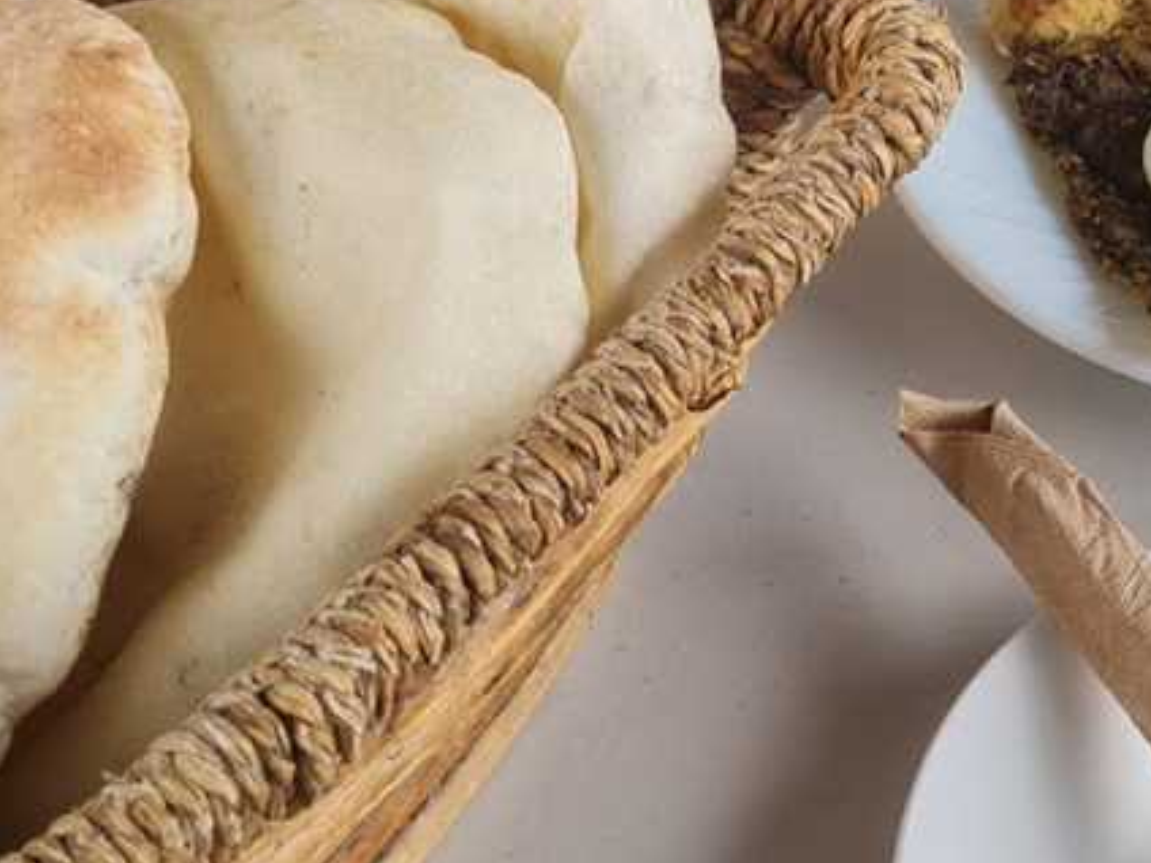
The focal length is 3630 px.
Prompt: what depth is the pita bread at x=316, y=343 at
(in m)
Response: approximately 0.699 metres

